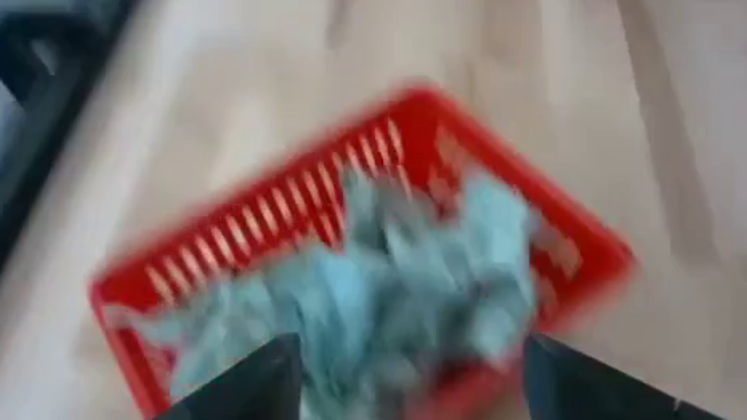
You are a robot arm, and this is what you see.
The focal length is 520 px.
Sideways move to line up with the red basket at (603, 270), please. Tell me briefly.
Answer: Should be 6.6 centimetres to the right.
what depth is the red basket at (603, 270) at
Answer in a sentence.
Answer: The red basket at (603, 270) sits about 16.6 centimetres away.
